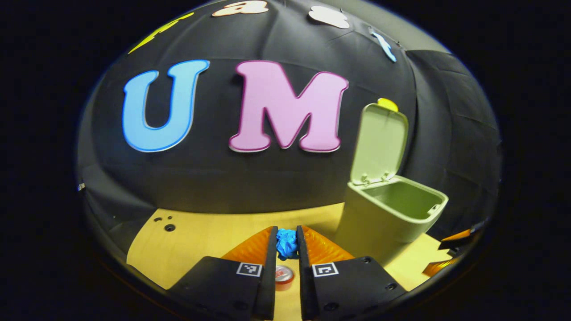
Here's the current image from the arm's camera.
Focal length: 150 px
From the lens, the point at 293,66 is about 34.5 centimeters away.
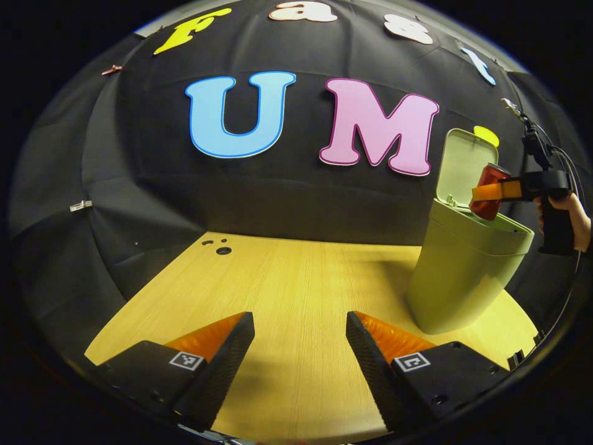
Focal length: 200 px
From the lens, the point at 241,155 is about 52.9 centimeters away.
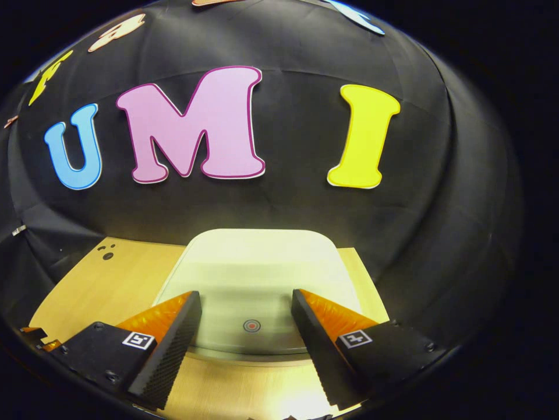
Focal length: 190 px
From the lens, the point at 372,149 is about 37.9 centimeters away.
